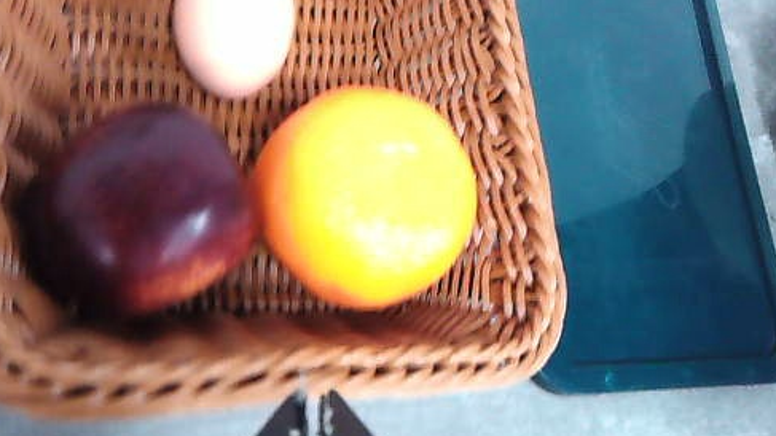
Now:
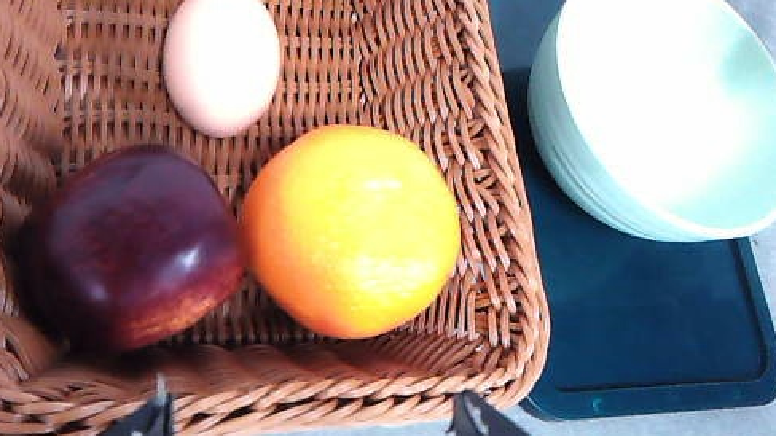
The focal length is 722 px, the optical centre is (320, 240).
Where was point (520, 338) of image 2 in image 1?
[536, 309]
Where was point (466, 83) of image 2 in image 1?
[485, 46]
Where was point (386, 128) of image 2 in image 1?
[401, 91]
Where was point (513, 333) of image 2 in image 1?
[529, 304]
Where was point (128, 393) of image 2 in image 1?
[136, 358]
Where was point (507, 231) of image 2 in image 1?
[525, 199]
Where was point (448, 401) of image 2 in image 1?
[462, 372]
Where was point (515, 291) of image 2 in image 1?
[532, 261]
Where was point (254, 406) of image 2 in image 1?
[264, 374]
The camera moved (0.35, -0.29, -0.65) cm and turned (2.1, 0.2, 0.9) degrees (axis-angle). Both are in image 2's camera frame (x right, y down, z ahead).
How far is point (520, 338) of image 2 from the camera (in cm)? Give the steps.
In image 1: (536, 309)
Lens distortion: small
Corrected for the turn = (536, 309) rotated by (-2.1, -0.2, -0.9) degrees = (535, 332)
Disparity in x = 535 - 520 = 15 px
Pixels from centre = 535 - 320 = 215 px
Depth = (focal length * move right - pixels from centre * move ahead) / disparity = (722 * 0.35 - 215 * (-0.65)) / 15 = (252.7 - (-139.75)) / 15 = 392.45 / 15 = 26.2 cm
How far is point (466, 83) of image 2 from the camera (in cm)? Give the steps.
In image 1: (485, 46)
Lens distortion: small
Corrected for the turn = (485, 46) rotated by (-2.1, -0.2, -0.9) degrees = (478, 72)
Disparity in x = 478 - 466 = 12 px
Pixels from centre = 478 - 320 = 158 px
Depth = (focal length * move right - pixels from centre * move ahead) / disparity = (722 * 0.35 - 158 * (-0.65)) / 12 = (252.7 - (-102.7)) / 12 = 355.4 / 12 = 29.6 cm
